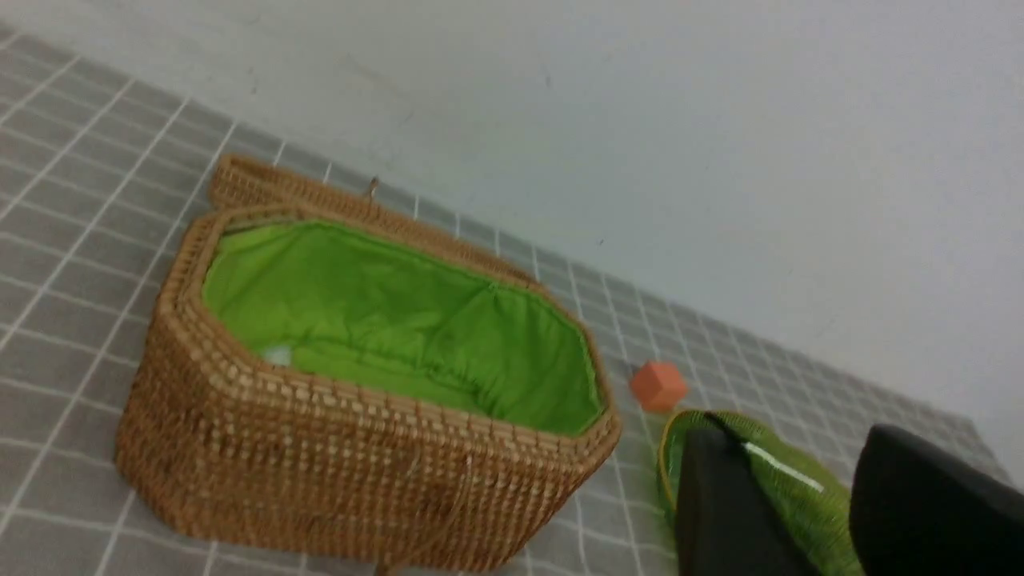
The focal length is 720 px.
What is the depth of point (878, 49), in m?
0.72
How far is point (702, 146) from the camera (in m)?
0.77
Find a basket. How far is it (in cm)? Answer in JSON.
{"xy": [336, 472], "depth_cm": 36.7}
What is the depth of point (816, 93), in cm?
74.6
